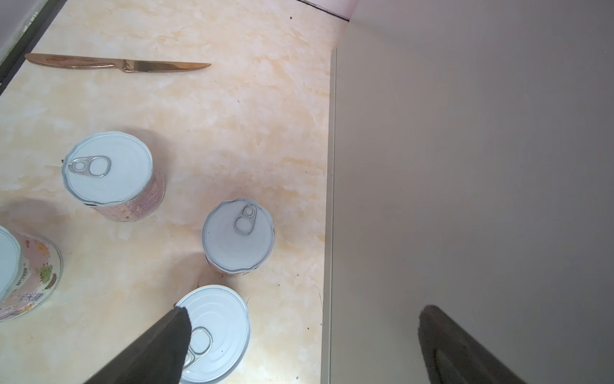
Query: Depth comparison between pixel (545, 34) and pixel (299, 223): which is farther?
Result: pixel (299, 223)
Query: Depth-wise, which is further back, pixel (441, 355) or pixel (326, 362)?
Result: pixel (326, 362)
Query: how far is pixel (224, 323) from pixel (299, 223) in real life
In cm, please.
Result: 15.3
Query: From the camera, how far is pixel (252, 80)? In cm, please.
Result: 39.4
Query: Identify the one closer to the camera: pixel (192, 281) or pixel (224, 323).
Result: pixel (224, 323)
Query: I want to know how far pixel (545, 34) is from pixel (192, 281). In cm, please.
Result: 34.2
